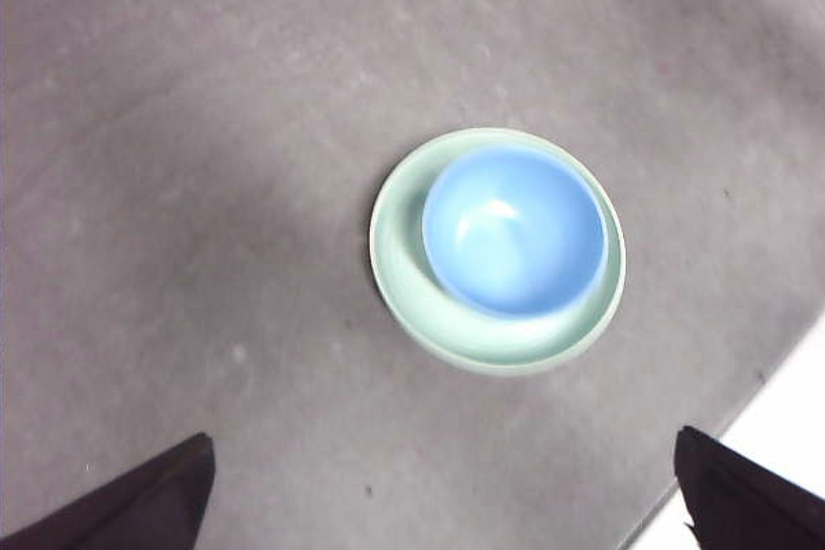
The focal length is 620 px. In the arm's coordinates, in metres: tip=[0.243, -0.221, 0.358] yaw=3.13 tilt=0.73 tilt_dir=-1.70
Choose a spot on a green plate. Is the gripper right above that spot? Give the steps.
Green plate: pixel (479, 341)
Spot straight below the gripper: (401, 510)
Gap right in the image ~ 0.056 m
Gap up in the image ~ 0.120 m
Image right, in the arm's axes = (cos(yaw), sin(yaw)) = (cos(3.13), sin(3.13)) = (-1.000, 0.012)
Image up, in the arm's axes = (-sin(yaw), cos(yaw)) = (-0.012, -1.000)
Move = gap right * image right + gap up * image up = 0.056 * (-1.000, 0.012) + 0.120 * (-0.012, -1.000) = (-0.057, -0.119) m
New position = tip + move = (0.243, -0.221) + (-0.057, -0.119) = (0.186, -0.340) m
Distance to move = sqrt((-0.057)**2 + (-0.119)**2) = 0.132 m
Lined up (within 0.02 m)? 0.132 >= 0.02, so no
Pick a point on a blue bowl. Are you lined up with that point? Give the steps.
Blue bowl: pixel (514, 238)
Spot straight below the gripper: (401, 510)
Gap right in the image ~ 0.087 m
Gap up in the image ~ 0.207 m
Image right, in the arm's axes = (cos(yaw), sin(yaw)) = (cos(3.13), sin(3.13)) = (-1.000, 0.012)
Image up, in the arm's axes = (-sin(yaw), cos(yaw)) = (-0.012, -1.000)
Move = gap right * image right + gap up * image up = 0.087 * (-1.000, 0.012) + 0.207 * (-0.012, -1.000) = (-0.089, -0.206) m
New position = tip + move = (0.243, -0.221) + (-0.089, -0.206) = (0.154, -0.427) m
Distance to move = sqrt((-0.089)**2 + (-0.206)**2) = 0.224 m
Lined up (within 0.02 m)? 0.224 >= 0.02, so no
